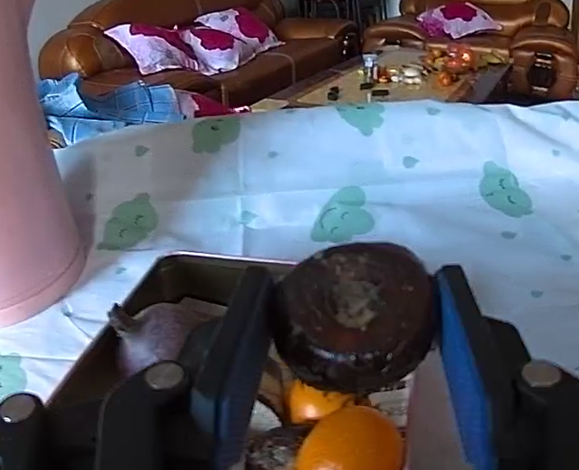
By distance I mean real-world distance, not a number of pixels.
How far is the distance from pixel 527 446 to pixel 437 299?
0.147ft

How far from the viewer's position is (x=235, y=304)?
106mm

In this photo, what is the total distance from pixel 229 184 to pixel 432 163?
17.8 cm

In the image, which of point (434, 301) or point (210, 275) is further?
point (210, 275)

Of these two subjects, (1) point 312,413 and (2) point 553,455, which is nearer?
(2) point 553,455

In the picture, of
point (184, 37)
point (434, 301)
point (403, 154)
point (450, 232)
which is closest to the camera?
point (434, 301)

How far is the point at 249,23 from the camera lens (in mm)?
2984

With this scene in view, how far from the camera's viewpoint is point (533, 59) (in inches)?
112.83

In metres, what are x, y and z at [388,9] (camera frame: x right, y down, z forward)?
(0.859, -1.993, 4.078)

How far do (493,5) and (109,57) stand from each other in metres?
2.771

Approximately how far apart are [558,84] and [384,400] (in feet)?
10.711

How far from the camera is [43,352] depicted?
0.282 metres

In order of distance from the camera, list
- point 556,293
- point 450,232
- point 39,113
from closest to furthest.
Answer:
point 556,293 < point 39,113 < point 450,232

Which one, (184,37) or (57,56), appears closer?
(57,56)

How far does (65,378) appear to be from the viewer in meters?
0.205

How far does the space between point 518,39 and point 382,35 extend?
3.192 feet

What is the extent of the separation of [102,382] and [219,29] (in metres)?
2.848

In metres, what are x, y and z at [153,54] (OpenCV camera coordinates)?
(-0.676, -0.842, 2.254)

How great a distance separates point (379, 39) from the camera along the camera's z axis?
3.317 m

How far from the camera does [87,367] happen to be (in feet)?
0.722

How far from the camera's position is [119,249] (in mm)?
384

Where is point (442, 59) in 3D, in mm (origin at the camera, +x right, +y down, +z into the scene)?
(675, -770, 2054)

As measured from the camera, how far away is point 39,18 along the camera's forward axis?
2312 millimetres
